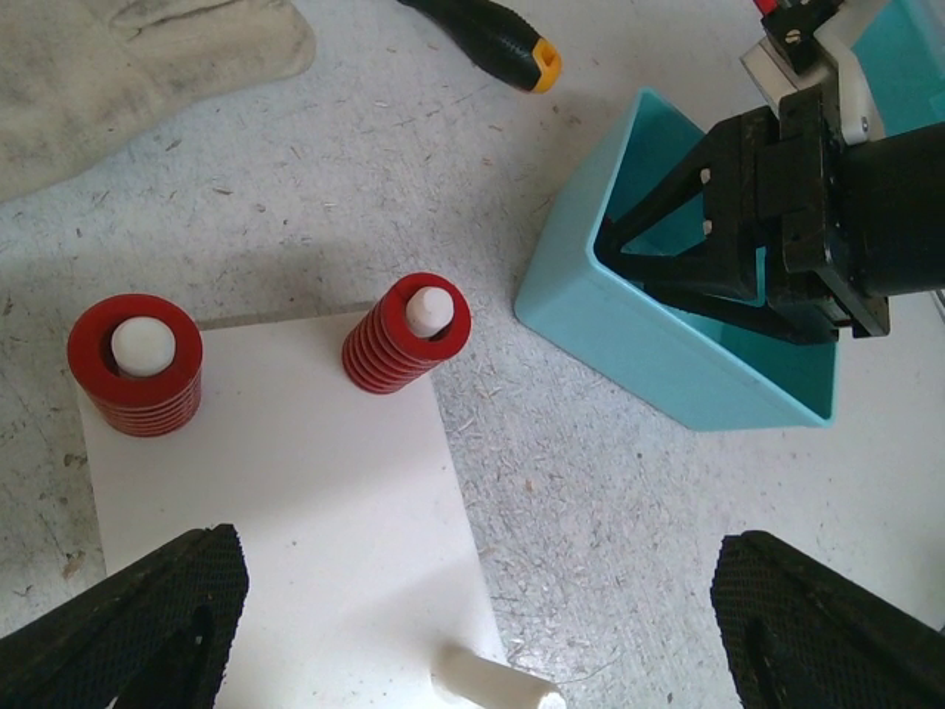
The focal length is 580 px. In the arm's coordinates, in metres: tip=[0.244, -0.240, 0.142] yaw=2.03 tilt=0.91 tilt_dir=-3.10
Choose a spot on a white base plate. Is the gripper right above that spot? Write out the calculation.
White base plate: pixel (332, 479)
Spot straight below the gripper: (324, 571)
Gap right in the image ~ 0.000 m
Gap up in the image ~ 0.031 m
Image right, in the arm's axes = (cos(yaw), sin(yaw)) = (cos(2.03), sin(2.03)) = (-0.443, 0.896)
Image up, in the arm's axes = (-sin(yaw), cos(yaw)) = (-0.896, -0.443)
Move = gap right * image right + gap up * image up = 0.000 * (-0.443, 0.896) + 0.031 * (-0.896, -0.443) = (-0.028, -0.014) m
New position = tip + move = (0.244, -0.240) + (-0.028, -0.014) = (0.216, -0.254) m
Distance to move = sqrt((-0.028)**2 + (-0.014)**2) = 0.031 m
Lined up (within 0.02 m)? 0.031 >= 0.02, so no
